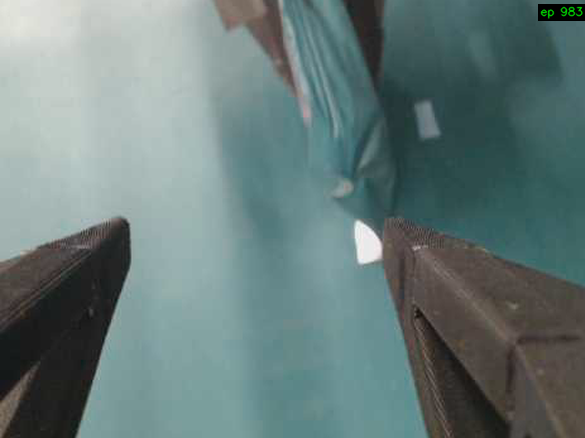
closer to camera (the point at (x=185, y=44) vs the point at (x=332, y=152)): The point at (x=332, y=152).
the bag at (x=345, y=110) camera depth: 20 cm.
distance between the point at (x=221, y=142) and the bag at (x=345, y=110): 20 cm.
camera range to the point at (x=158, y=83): 40 cm.
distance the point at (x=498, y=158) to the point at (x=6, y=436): 30 cm.
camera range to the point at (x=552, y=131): 37 cm.
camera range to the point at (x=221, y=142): 39 cm.
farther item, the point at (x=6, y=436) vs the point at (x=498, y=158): The point at (x=498, y=158).
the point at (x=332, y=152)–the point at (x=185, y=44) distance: 23 cm.
